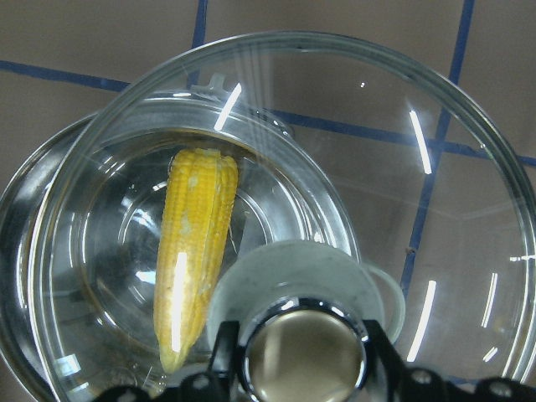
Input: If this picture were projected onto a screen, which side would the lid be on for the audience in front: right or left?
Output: right
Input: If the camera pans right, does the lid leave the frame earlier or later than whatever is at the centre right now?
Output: later
